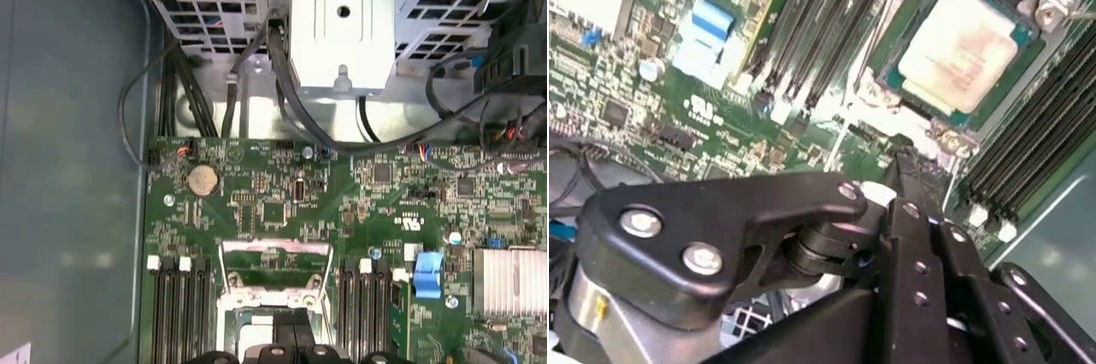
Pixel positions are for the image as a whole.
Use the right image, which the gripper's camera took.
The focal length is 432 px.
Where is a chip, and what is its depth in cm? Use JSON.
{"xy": [967, 46], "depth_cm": 19.0}
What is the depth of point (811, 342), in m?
0.070
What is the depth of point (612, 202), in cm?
7.0
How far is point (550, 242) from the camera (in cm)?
20.4
